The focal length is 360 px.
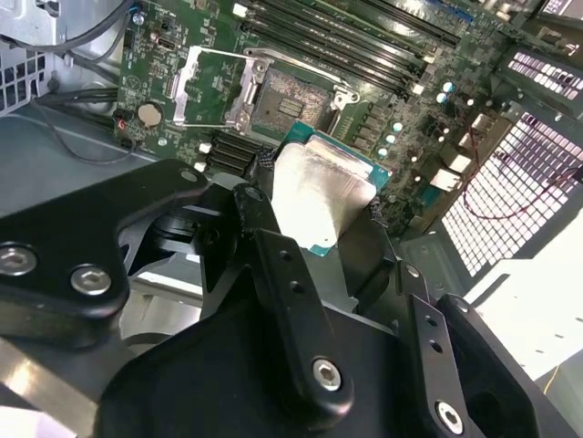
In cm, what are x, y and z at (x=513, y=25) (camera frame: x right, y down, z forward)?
(13.2, -11.3, 21.1)

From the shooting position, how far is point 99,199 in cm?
8.2

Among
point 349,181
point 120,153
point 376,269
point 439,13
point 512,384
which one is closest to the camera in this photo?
point 512,384

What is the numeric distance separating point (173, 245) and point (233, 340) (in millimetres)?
45

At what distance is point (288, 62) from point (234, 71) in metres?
0.045

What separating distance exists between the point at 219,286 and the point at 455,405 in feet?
0.205

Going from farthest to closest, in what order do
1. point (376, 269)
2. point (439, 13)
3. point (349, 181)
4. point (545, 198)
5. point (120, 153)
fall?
point (120, 153)
point (439, 13)
point (545, 198)
point (349, 181)
point (376, 269)

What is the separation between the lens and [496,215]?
0.268 m

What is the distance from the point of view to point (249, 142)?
330mm

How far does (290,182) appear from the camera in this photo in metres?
0.143

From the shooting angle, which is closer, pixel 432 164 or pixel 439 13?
pixel 439 13

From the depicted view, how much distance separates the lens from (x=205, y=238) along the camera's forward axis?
10.8cm

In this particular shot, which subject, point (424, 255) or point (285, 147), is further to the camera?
point (424, 255)

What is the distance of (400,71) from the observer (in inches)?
11.45

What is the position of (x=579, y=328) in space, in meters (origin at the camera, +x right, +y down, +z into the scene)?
(0.401, 0.154, 0.494)

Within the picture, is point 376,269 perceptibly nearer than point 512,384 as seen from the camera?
No

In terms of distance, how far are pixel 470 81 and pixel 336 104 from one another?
0.112 meters

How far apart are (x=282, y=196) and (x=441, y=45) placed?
8.65 inches

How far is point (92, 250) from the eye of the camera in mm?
69

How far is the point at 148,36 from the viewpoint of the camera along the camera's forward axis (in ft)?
0.928

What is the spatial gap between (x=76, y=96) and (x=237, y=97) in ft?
0.475

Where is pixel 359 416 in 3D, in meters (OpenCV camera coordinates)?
(0.013, 0.036, 0.065)

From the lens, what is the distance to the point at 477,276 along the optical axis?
0.877 ft
